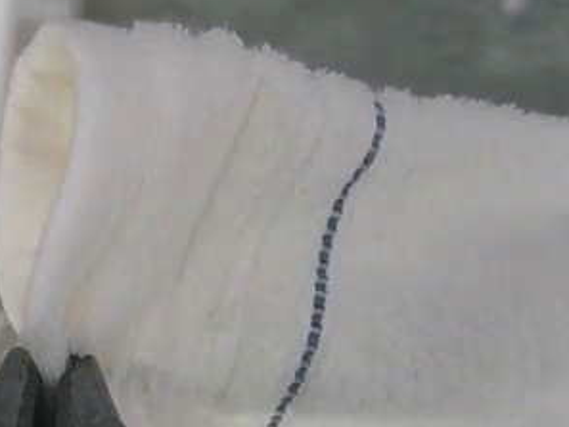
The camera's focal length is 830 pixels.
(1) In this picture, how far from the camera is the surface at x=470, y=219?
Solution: 20.4 cm
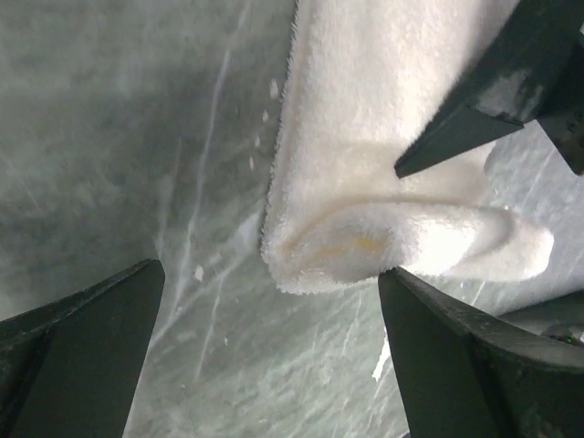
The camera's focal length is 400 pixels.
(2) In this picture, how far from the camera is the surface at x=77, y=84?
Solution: 11.6 cm
